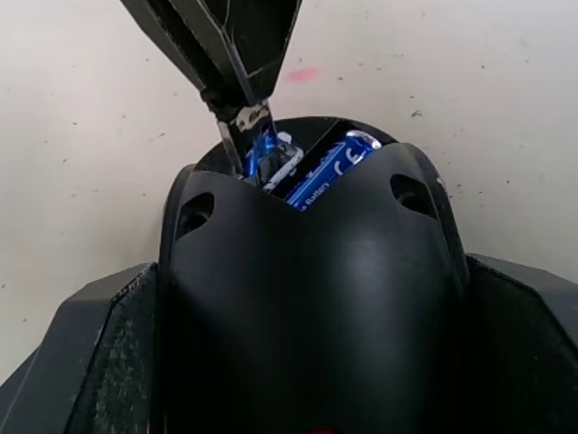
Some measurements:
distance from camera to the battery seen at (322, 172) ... 10.5 cm
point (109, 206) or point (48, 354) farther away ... point (109, 206)
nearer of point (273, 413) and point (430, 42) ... point (273, 413)
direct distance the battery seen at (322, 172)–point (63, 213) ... 6.9 cm
